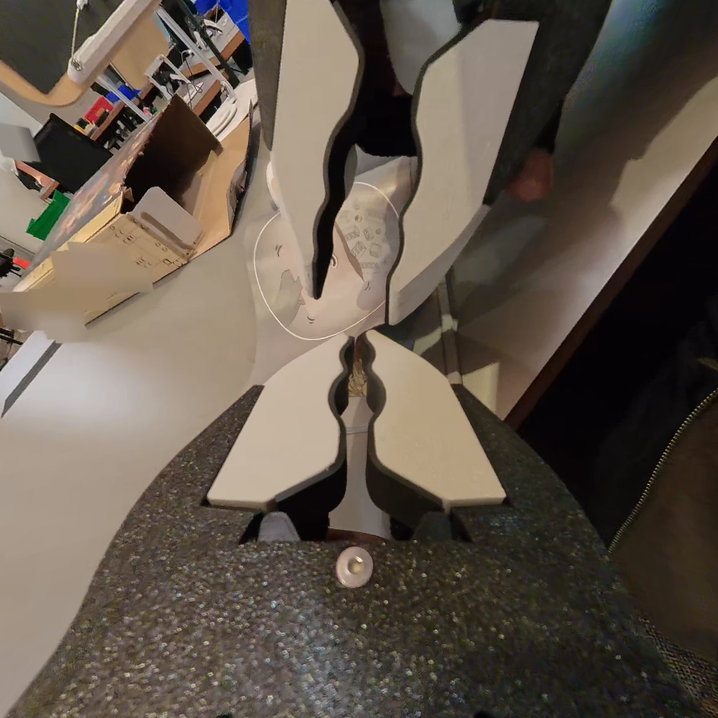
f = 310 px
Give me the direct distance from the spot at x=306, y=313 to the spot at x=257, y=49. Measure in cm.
Somewhere around 13.8cm.
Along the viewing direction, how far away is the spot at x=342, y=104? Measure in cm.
Depth: 9.7cm.
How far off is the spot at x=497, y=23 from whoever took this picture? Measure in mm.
I'd estimate 78mm.
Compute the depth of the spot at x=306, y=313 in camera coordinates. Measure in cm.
Estimated at 21.8cm.
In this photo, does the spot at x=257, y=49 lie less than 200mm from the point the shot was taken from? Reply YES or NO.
YES
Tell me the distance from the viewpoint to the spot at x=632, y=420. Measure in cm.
24.4cm from the camera.
